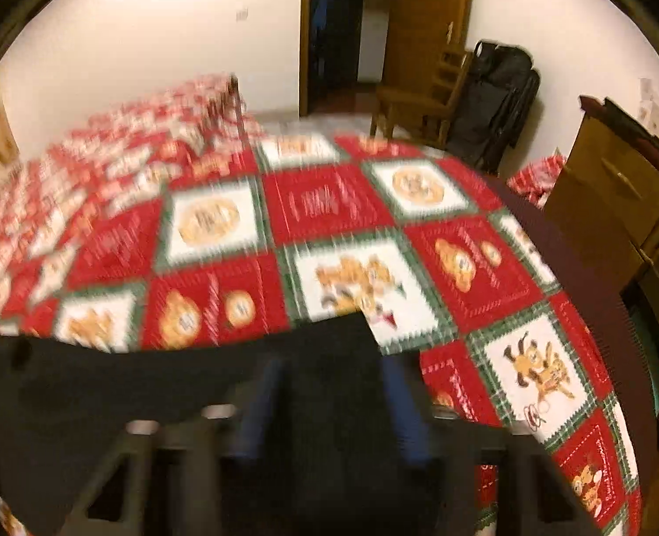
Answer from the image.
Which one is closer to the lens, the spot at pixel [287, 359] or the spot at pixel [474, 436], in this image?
spot at pixel [474, 436]
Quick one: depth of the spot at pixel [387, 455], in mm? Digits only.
93
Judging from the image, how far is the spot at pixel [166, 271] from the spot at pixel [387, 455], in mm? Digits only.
168
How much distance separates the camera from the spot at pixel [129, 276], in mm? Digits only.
152
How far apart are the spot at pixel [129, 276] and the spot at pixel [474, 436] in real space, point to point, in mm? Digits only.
211
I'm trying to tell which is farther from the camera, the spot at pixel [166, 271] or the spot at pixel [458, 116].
spot at pixel [458, 116]
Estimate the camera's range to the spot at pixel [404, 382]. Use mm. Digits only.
86
